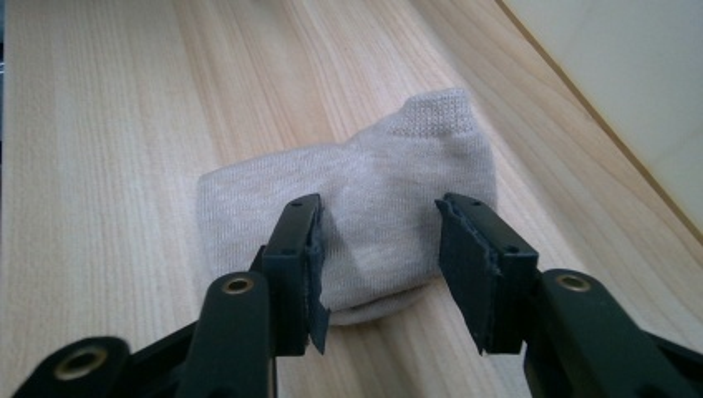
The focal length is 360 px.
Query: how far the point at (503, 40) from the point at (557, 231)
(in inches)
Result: 3.9 inches
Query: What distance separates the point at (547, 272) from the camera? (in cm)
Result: 6.5 centimetres
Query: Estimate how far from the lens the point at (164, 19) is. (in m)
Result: 0.185 metres
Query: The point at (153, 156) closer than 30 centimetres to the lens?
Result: yes
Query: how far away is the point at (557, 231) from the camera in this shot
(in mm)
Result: 129 millimetres
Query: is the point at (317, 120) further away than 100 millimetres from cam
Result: yes
